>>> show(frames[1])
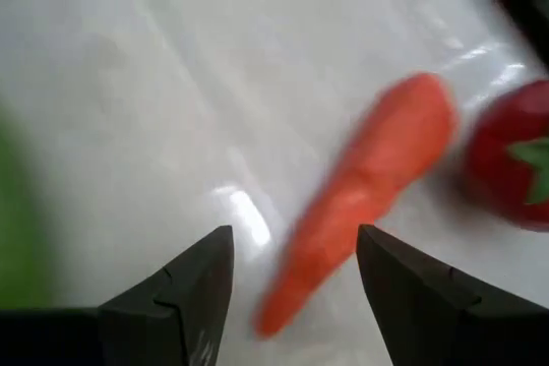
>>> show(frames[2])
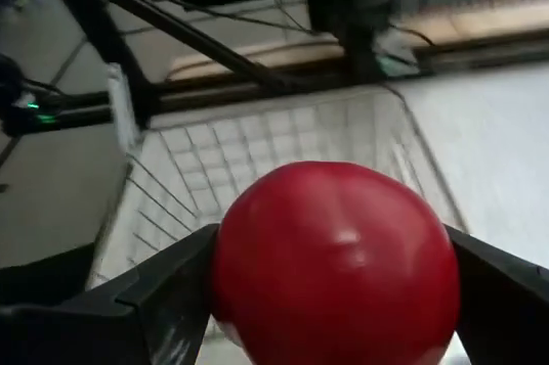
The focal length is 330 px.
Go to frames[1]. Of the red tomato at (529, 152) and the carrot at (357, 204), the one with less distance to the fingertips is the carrot.
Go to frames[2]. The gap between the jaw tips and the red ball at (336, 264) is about 3 cm.
